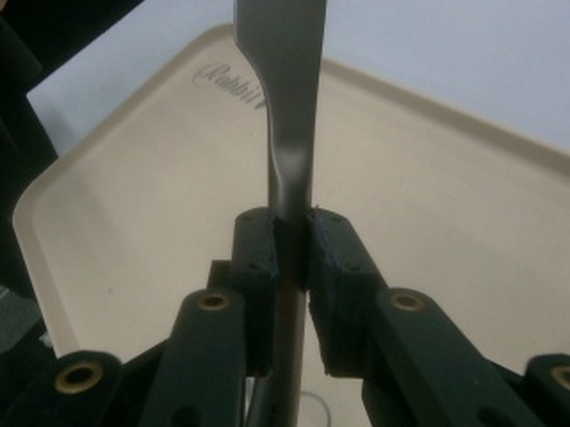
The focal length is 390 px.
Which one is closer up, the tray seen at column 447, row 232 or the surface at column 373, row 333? The surface at column 373, row 333.
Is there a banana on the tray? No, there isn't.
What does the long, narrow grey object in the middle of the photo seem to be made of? It seems to be made of smooth metal.
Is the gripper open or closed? Closed around an object.
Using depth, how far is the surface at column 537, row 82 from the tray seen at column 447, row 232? 10.9cm.
